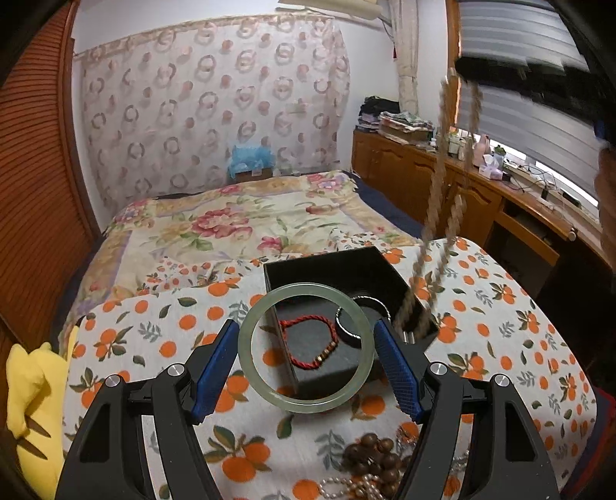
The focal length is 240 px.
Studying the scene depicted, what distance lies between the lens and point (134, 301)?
0.818 ft

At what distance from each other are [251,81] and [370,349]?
2.038 metres

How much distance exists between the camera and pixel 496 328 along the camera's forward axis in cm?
23.3

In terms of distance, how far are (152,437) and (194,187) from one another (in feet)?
6.591

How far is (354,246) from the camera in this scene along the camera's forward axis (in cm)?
72.3

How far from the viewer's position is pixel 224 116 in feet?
5.076

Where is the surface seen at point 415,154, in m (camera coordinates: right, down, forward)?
(0.755, -0.754, 1.418)

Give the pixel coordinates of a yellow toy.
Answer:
(30,389)

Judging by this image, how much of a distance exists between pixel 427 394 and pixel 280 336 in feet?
0.446

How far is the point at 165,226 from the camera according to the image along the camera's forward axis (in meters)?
0.963

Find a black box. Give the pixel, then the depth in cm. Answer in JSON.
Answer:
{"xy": [346, 269], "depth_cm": 26.4}

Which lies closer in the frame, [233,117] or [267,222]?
[267,222]

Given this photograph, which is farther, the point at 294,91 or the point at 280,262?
the point at 294,91

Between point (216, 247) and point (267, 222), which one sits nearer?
point (216, 247)

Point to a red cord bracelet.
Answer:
(303, 364)

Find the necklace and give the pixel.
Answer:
[439, 184]

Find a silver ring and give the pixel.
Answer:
[342,330]

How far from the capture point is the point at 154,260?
74.5cm

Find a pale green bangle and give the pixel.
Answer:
(253, 359)

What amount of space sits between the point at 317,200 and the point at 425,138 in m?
1.120

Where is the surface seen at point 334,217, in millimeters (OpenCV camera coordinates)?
(118, -192, 1021)

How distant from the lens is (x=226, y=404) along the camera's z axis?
173mm

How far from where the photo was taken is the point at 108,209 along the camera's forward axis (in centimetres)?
150.5
